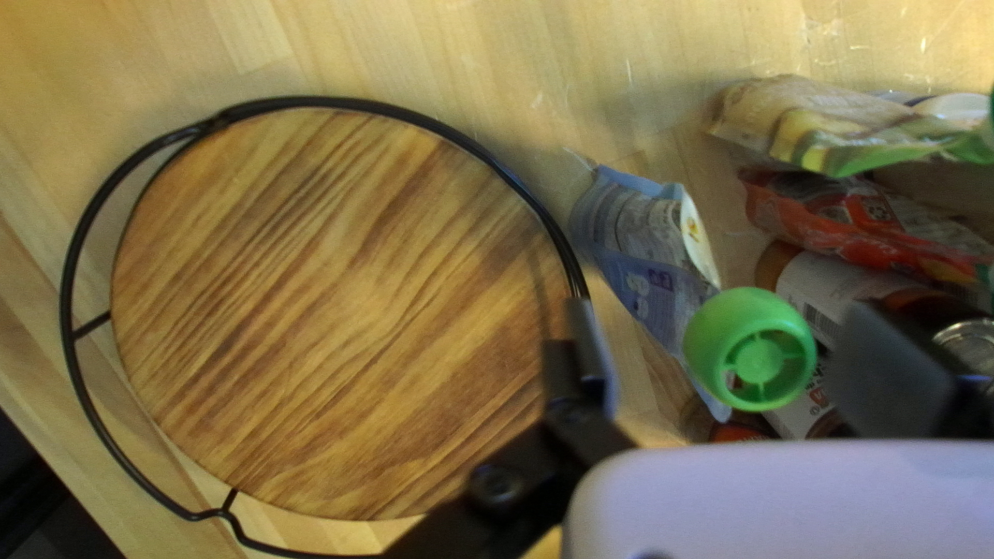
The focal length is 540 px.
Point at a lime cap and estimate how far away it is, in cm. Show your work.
Pixel: (750, 354)
Endpoints: (704, 303), (796, 395)
Span in pixels = √((796 - 704)² + (395 - 303)²) = 130 px
Physical span ≈ 3.3 cm
Depth = focal length · physical span / span in pixels = 540 · 3.3 / 130 = 13.7 cm
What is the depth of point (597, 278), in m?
0.29
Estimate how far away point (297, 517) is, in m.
0.34
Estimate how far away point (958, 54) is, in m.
0.26
